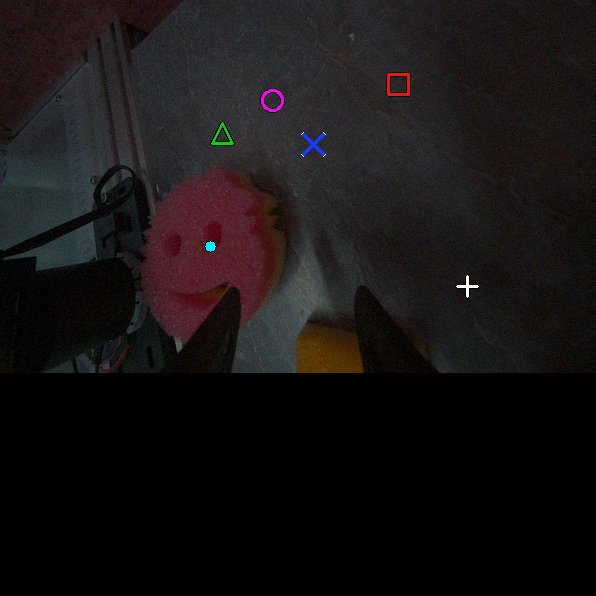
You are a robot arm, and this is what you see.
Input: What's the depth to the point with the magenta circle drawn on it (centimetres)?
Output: Approx. 17.3 cm.
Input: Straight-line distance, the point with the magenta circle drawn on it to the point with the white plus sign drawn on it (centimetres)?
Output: Approx. 17.2 cm.
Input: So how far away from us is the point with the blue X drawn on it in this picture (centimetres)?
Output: Approx. 15.6 cm.
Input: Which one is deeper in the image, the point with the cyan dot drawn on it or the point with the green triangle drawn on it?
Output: The point with the green triangle drawn on it.
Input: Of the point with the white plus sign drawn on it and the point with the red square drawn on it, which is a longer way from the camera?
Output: The point with the red square drawn on it.
